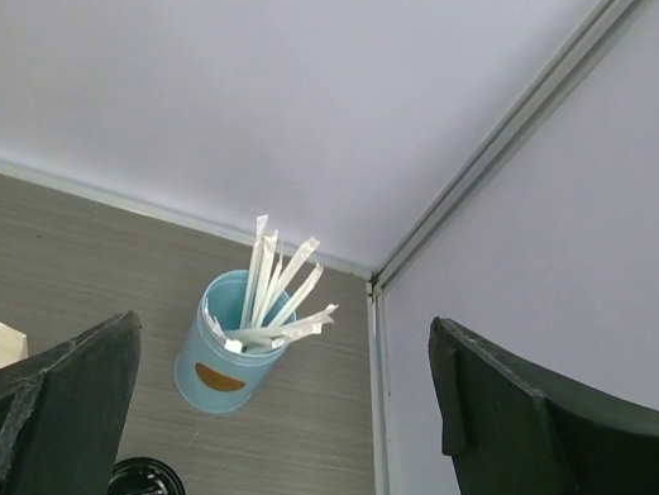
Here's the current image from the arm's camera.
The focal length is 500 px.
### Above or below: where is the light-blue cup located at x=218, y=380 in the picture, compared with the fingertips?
below

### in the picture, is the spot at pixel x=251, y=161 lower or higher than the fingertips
higher

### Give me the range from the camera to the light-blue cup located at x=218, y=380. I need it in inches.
21.1 inches

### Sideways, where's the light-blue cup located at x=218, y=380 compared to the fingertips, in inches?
3.0 inches to the left

